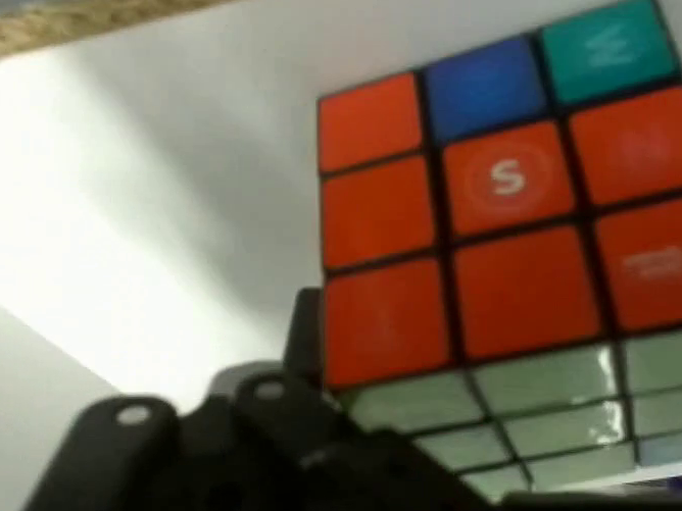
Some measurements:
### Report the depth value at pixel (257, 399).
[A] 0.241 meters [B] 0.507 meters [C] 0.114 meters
C

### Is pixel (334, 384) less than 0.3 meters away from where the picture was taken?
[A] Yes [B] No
A

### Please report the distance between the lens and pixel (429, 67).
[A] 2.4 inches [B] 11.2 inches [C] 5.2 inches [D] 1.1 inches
C

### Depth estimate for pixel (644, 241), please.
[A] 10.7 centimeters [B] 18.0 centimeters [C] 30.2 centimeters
A

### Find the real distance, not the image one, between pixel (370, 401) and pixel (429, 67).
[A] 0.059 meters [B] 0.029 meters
A

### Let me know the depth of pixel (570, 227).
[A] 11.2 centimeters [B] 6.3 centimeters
A

